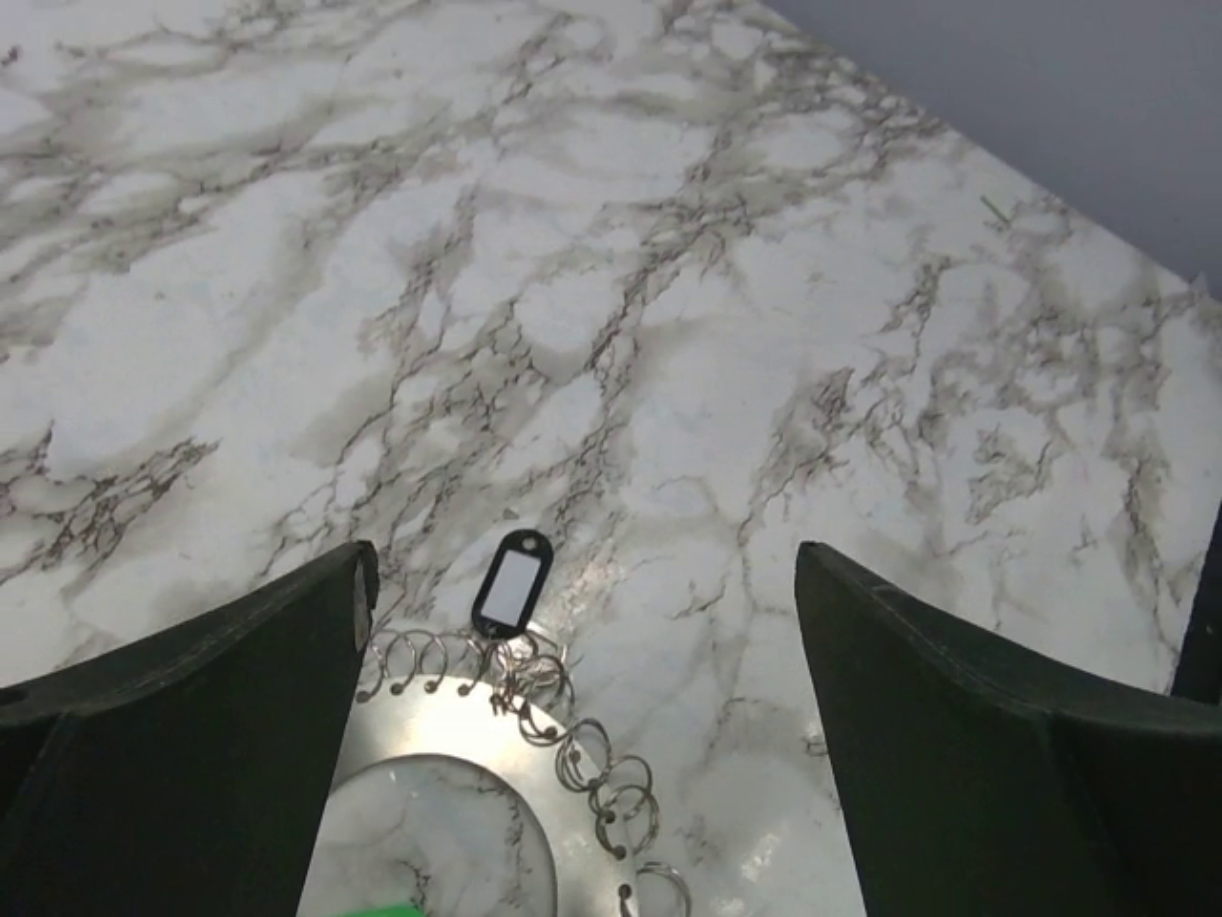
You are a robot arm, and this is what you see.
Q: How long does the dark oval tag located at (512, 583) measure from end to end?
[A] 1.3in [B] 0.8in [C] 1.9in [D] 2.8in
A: [C]
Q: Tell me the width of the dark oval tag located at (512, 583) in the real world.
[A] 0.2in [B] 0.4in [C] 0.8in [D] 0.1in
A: [C]
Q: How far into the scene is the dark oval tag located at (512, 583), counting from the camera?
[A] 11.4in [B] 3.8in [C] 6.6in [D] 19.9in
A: [A]
